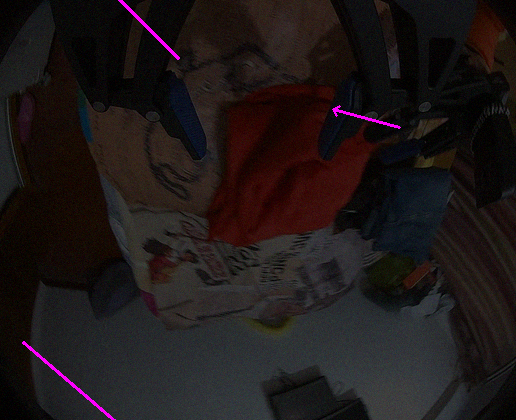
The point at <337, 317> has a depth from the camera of 135.2cm.
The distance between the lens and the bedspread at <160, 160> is 24.5cm.
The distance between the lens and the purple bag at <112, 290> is 89.6cm.
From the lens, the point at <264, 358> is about 104.6cm away.
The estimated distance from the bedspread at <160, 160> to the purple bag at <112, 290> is 120.5cm.
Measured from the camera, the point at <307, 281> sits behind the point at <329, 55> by 44.9cm.
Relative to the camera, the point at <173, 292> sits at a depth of 53.5cm.
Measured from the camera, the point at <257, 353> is 106.9cm away.
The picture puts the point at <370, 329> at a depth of 124.3cm.
